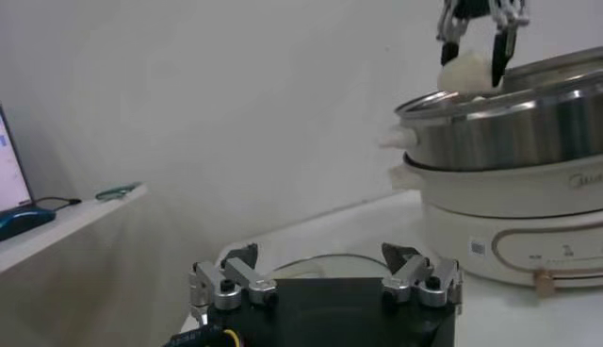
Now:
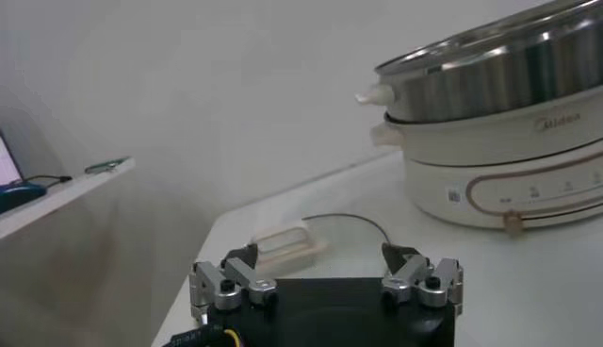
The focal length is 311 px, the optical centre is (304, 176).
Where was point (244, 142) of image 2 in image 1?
[256, 173]
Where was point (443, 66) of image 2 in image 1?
[468, 116]
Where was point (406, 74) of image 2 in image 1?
[429, 120]
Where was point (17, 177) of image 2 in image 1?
[26, 198]
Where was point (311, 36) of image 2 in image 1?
[328, 72]
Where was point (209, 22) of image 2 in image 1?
[229, 55]
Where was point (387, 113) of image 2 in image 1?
[407, 154]
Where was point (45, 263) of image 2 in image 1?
[46, 286]
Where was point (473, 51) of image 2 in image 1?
[501, 103]
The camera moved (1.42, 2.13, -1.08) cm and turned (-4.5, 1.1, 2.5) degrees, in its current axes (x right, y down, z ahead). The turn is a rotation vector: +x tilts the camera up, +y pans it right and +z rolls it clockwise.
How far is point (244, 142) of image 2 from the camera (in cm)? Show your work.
Match in image 1: (256, 173)
Lens distortion: small
Without the rotation = (256, 173) rotated by (4.5, -1.1, -2.5) degrees = (249, 151)
Disparity in y = 151 − 142 = 9 px, too small to triangulate
Depth by eye ≈ 74.2 cm
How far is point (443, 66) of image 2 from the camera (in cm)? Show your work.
Match in image 1: (468, 116)
Lens distortion: small
Without the rotation = (468, 116) rotated by (4.5, -1.1, -2.5) degrees = (460, 84)
Disparity in y = 84 − 66 = 18 px
Pixels from centre = 84 − 176 = -92 px
Depth = (focal length × move down − pixels from centre × move ahead) ÷ disparity = (311 × 2.13 − (-92) × (-1.08)) ÷ 18 = (662.43 − 99.36) ÷ 18 = 563.07 ÷ 18 = 31.3 cm
